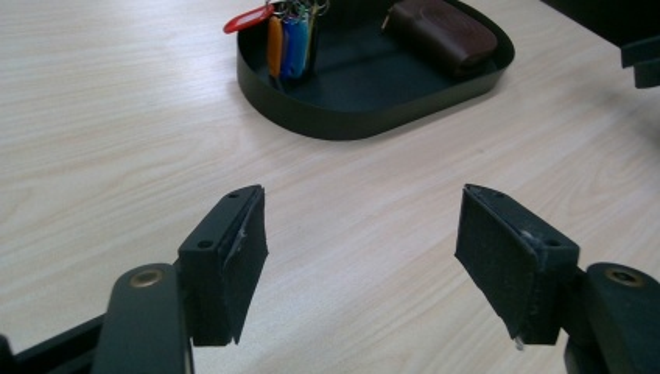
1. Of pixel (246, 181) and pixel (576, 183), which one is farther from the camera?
pixel (576, 183)
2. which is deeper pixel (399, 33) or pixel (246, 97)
pixel (399, 33)
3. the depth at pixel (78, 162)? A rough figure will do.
20 cm
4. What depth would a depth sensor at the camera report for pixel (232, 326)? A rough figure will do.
7 cm
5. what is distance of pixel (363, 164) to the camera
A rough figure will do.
25 cm
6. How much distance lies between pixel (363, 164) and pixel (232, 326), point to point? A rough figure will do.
19 cm
